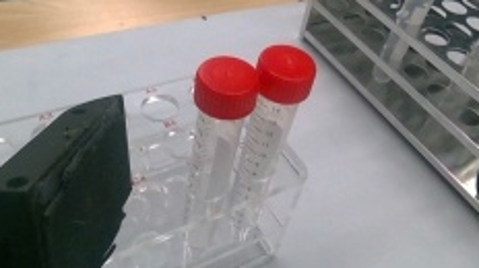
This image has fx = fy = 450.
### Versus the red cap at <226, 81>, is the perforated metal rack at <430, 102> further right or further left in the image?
right

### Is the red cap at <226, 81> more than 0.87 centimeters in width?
Yes

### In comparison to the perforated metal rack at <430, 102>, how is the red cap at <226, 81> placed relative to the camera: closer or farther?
closer

